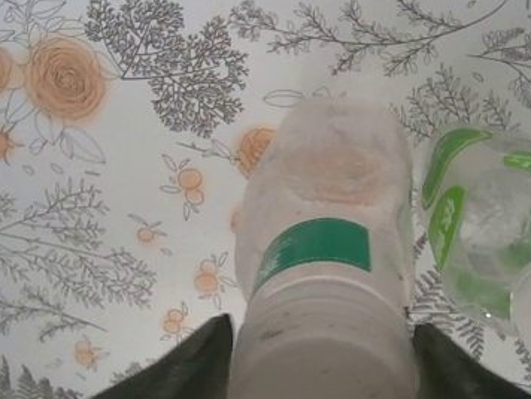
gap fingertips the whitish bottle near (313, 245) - 2.1 cm
